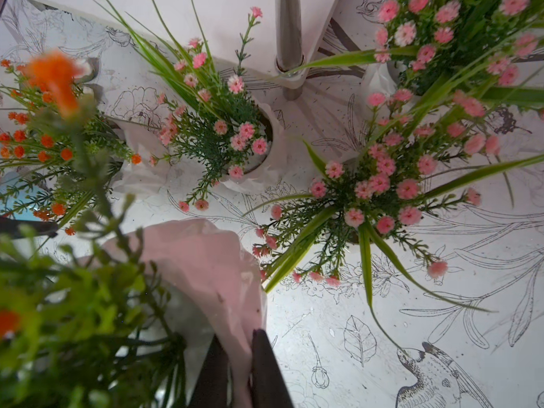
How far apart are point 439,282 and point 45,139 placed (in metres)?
0.392

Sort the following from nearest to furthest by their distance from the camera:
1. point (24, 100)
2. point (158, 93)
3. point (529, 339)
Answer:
point (24, 100)
point (529, 339)
point (158, 93)

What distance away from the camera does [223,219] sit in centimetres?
33.8

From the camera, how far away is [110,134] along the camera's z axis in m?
0.220

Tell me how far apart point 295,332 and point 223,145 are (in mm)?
227

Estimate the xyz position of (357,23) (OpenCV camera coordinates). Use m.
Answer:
(0.101, -0.204, 0.330)

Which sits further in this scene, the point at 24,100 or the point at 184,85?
the point at 24,100

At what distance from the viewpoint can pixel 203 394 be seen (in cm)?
6.6

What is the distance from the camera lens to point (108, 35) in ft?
1.241

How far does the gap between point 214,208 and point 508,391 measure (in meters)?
0.349

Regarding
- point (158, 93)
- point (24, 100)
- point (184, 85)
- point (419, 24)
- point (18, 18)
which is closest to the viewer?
point (419, 24)

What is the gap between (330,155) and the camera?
325 mm

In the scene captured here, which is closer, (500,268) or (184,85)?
(184,85)

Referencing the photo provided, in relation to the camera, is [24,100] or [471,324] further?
[471,324]

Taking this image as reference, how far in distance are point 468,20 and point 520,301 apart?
25.9 centimetres

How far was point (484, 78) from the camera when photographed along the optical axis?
178 mm

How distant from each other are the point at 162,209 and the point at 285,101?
0.697ft

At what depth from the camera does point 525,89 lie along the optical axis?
0.193 metres

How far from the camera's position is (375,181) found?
162 millimetres

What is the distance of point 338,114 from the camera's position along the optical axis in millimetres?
327

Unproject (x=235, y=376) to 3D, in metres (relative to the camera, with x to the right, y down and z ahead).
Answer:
(-0.011, 0.048, 0.079)

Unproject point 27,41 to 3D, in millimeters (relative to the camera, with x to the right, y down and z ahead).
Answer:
(-426, -264, 399)

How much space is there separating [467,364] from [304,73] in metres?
0.321
